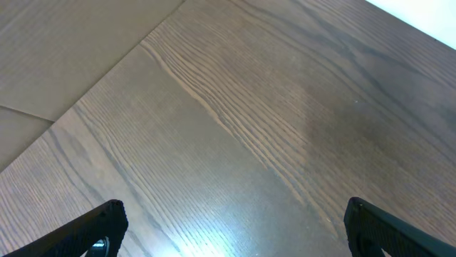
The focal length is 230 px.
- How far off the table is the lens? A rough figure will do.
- around 15in
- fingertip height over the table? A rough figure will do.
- around 11in
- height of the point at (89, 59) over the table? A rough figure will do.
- around 2in
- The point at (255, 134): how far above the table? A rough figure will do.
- around 0in
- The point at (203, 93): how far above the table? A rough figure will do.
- around 0in
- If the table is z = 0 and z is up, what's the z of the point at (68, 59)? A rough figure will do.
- around 3in
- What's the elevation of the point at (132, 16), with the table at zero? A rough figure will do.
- around 2in
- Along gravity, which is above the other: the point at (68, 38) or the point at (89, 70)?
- the point at (68, 38)
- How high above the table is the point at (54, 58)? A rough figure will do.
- around 4in
